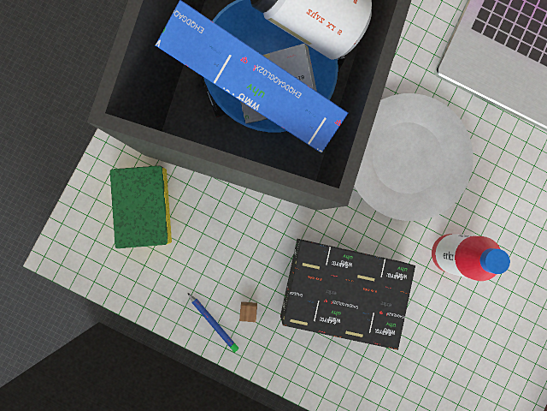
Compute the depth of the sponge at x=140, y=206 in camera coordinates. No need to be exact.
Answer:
approximately 24 inches
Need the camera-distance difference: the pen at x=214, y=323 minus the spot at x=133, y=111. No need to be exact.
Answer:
approximately 5 inches
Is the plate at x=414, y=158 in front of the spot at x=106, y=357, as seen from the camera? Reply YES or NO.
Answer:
YES
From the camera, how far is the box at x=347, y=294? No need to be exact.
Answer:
approximately 23 inches
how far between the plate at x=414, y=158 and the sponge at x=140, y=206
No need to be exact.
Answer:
approximately 16 inches
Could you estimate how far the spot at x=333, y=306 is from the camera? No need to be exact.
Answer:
approximately 23 inches
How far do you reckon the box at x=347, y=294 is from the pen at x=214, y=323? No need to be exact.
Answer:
approximately 8 inches
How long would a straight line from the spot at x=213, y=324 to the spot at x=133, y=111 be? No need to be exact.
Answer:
approximately 12 inches
